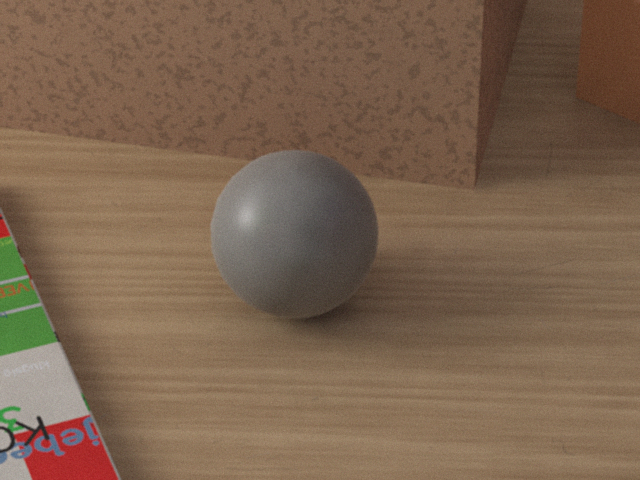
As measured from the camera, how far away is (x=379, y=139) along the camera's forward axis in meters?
0.83

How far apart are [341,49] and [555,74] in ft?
0.39

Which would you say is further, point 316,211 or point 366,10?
point 366,10

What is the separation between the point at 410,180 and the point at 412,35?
64mm

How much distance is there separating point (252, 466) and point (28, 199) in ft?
0.53

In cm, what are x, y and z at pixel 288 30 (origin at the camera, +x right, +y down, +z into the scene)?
(-1.1, -7.4, 80.5)

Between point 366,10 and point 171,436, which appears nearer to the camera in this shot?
point 171,436

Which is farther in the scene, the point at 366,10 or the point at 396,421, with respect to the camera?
the point at 366,10

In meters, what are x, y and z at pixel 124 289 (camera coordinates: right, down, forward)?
(-0.068, 0.017, 0.789)

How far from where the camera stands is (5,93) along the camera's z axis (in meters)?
0.85

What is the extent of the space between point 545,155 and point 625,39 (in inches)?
2.05

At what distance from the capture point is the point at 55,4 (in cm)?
82.1

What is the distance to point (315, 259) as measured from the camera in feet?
2.43

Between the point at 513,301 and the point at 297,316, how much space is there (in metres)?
0.08

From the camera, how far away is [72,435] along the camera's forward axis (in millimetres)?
718

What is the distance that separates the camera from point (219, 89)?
0.83 meters

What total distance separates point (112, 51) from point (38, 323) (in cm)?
12.0

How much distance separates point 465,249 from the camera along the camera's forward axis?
0.81 meters

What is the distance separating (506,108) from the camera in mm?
871

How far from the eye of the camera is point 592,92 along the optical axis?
0.87 m

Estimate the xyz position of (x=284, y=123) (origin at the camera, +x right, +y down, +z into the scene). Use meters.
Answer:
(-0.013, -0.043, 0.832)
